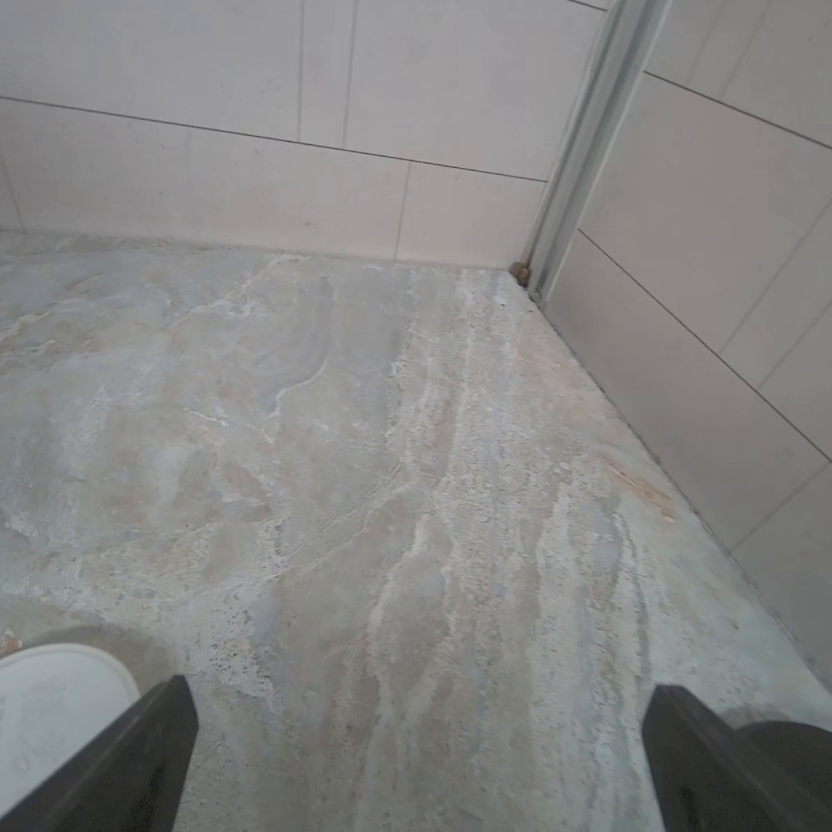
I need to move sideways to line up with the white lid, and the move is 13 centimetres left.
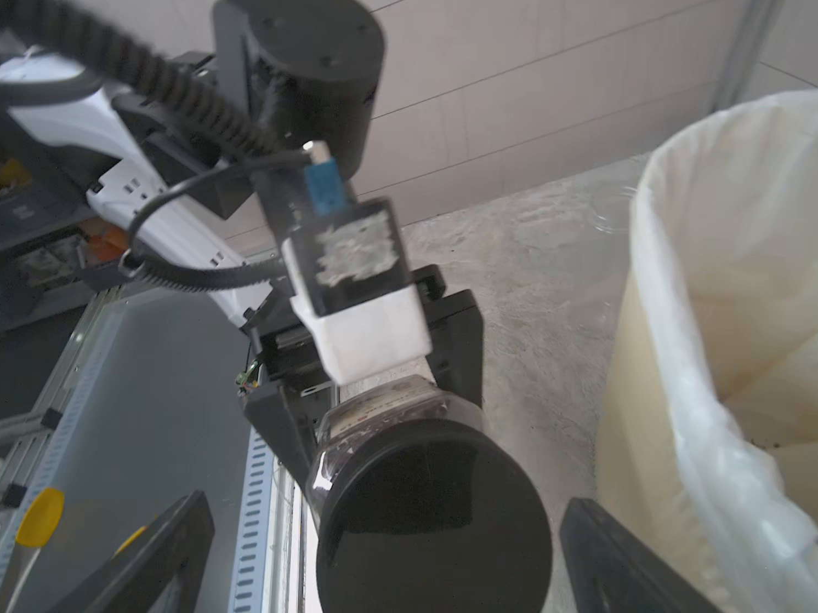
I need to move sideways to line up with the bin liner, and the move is 32 centimetres right.
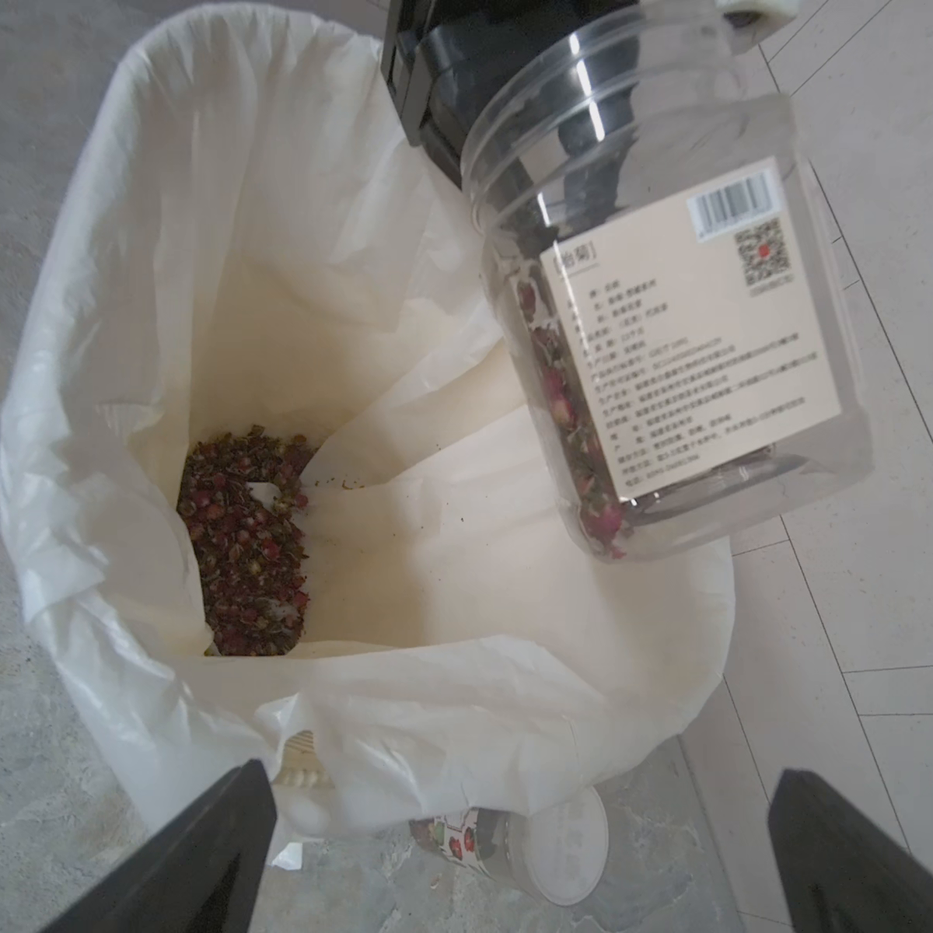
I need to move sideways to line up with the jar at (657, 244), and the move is 3 centimetres right.
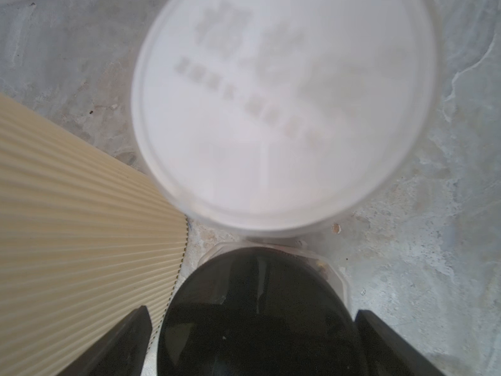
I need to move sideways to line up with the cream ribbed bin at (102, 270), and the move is 8 centimetres left.
